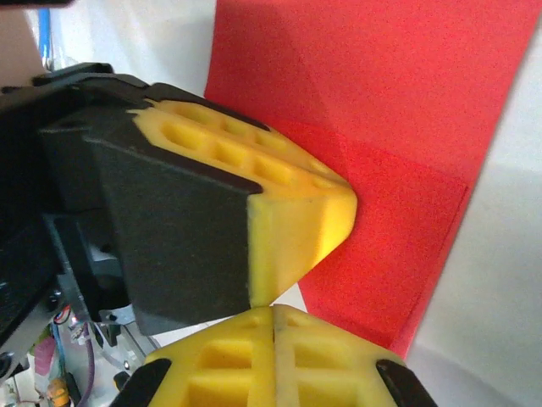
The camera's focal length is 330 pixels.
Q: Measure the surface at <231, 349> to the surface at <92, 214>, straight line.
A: 46 mm
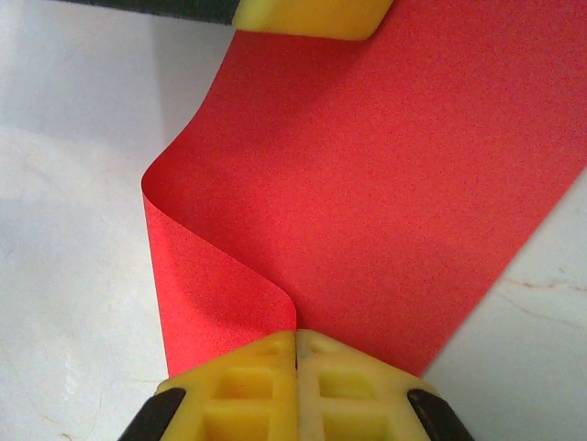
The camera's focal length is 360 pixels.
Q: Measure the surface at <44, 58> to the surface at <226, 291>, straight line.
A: 175 mm
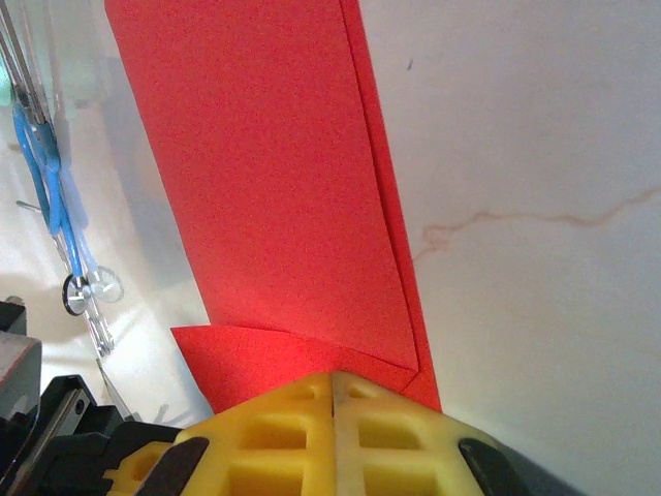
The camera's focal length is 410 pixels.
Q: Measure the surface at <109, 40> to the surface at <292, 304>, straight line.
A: 121 mm
